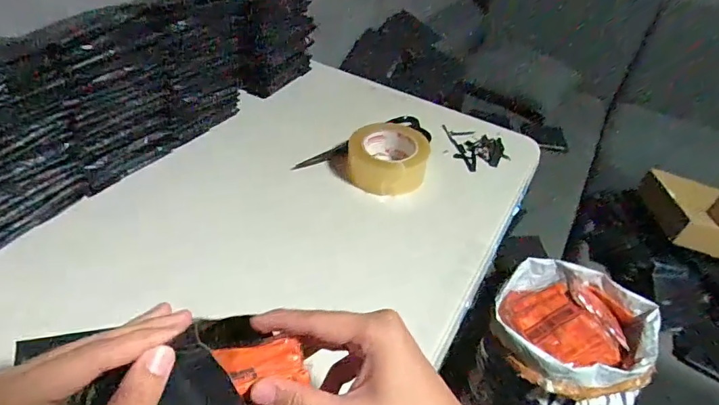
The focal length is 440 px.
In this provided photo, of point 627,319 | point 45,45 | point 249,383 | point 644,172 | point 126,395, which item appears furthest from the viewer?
point 644,172

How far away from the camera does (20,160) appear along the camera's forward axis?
48.0 centimetres

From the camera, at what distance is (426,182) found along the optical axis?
2.166ft

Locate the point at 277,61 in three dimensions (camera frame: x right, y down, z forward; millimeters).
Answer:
(-145, -248, 773)

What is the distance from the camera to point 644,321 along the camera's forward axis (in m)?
0.79

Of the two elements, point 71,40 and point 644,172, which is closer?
point 71,40

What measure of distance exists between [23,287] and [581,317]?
817mm

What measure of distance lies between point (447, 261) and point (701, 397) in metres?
0.89

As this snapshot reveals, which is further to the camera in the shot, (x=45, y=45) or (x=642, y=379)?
(x=642, y=379)

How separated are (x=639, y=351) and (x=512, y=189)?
389 millimetres

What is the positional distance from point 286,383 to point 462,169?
1.658 ft

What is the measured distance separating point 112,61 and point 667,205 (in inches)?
47.76

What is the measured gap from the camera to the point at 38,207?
51.7 centimetres

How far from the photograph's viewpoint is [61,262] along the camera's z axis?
0.51 m

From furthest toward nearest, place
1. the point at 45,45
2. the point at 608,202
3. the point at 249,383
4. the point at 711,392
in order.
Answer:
1. the point at 608,202
2. the point at 711,392
3. the point at 45,45
4. the point at 249,383

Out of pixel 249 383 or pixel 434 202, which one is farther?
pixel 434 202

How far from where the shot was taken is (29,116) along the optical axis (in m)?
0.47

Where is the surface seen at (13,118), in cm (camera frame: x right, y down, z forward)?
(-36.2, -8.7, 45.9)

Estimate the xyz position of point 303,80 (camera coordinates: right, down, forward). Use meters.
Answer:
(-0.108, -0.236, 0.848)

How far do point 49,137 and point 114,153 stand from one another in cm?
8.9

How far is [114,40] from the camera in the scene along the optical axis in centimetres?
52.1

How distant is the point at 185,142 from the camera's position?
67.0cm

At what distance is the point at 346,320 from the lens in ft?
0.90
